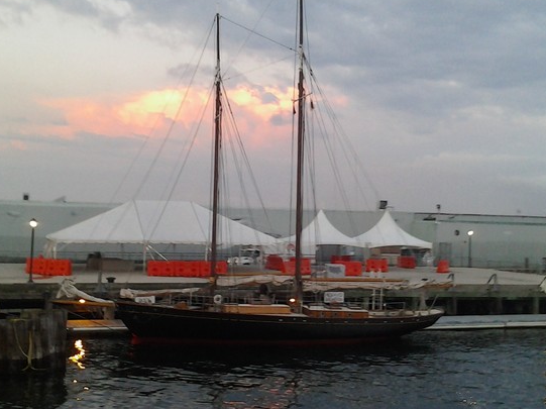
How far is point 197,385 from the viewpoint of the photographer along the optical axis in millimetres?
18749

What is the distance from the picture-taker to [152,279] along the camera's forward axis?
3208 centimetres

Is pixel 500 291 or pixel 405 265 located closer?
pixel 500 291

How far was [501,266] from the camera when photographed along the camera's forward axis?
2084 inches

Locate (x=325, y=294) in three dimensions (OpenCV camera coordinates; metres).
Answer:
(2.24, 3.85, 26.71)

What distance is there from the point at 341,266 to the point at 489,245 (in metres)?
30.4

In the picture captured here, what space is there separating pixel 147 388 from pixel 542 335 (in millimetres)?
20513

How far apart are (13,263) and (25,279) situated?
12.4m

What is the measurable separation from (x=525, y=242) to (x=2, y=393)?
176 ft

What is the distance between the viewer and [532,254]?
196 feet

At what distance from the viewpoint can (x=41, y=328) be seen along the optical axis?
19230 millimetres

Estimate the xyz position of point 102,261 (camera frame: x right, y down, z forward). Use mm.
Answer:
(-9889, 3287, 35990)

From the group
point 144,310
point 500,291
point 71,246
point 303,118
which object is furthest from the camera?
point 71,246

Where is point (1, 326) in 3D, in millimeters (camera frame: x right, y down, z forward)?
(-8242, 3712, 18776)

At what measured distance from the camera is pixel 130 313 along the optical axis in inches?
918

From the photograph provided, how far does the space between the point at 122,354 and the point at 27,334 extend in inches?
173

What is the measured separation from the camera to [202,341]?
24.1 m

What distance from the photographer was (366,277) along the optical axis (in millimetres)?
33081

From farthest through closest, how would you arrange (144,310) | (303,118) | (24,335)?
(303,118) → (144,310) → (24,335)

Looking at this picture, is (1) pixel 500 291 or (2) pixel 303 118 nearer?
(2) pixel 303 118

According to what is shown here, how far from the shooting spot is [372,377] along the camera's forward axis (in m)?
20.7

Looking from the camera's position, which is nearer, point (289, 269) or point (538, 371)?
point (538, 371)

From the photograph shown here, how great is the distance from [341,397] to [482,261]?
40299mm
